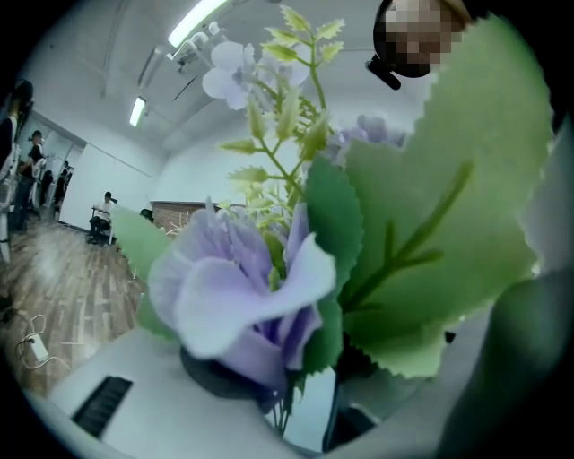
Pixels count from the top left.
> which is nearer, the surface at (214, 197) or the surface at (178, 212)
surface at (214, 197)
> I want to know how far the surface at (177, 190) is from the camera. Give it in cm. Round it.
200
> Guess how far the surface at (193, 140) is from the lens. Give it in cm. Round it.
247
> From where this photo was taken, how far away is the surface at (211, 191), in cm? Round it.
148
